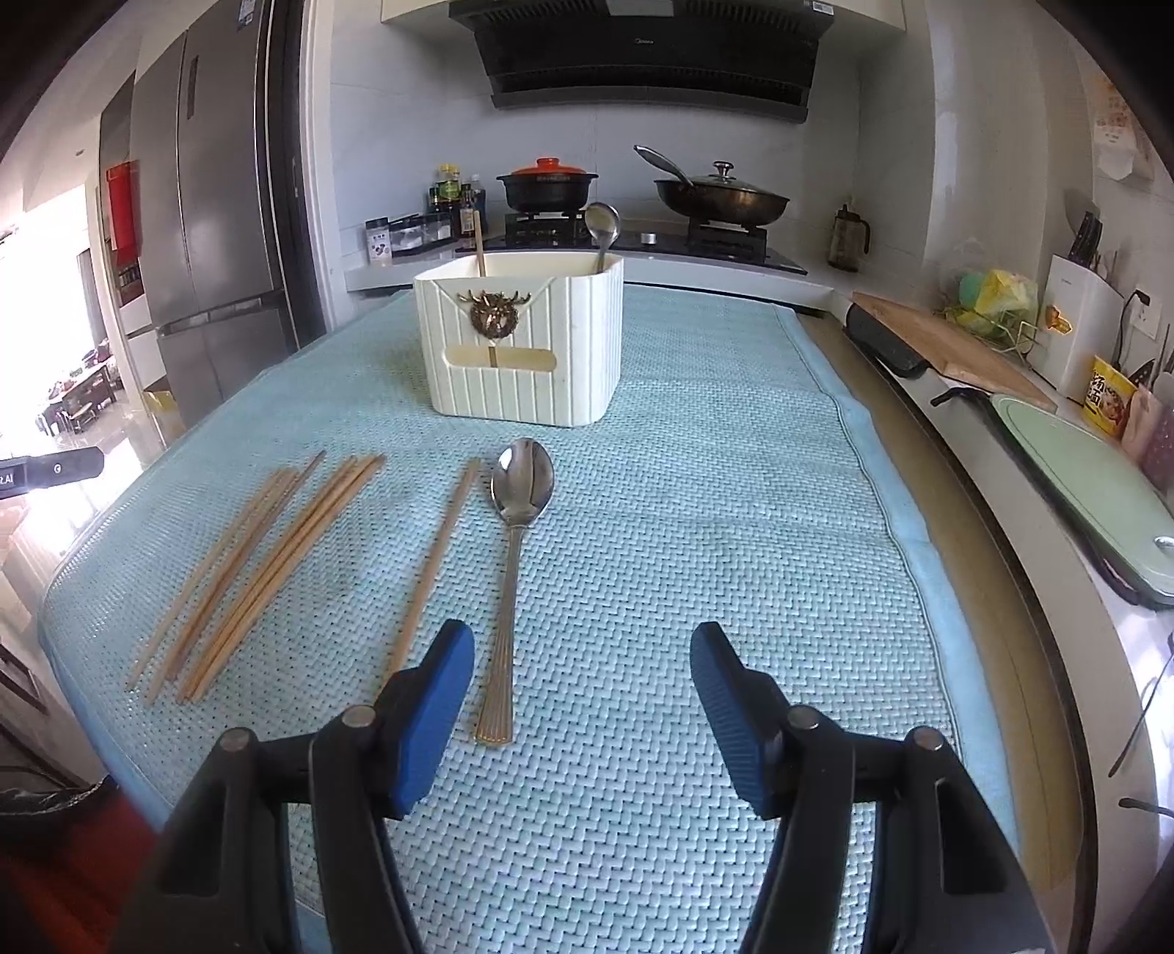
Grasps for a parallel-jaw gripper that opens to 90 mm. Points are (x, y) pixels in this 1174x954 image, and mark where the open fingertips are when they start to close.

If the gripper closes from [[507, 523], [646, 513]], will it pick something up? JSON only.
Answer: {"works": false, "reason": "slips"}

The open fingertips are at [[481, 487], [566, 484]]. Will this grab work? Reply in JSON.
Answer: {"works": true}

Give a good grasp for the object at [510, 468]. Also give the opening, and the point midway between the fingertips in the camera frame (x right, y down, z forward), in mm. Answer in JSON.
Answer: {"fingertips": [[478, 491], [569, 486]], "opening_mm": 60, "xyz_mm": [-36, -12, 291]}

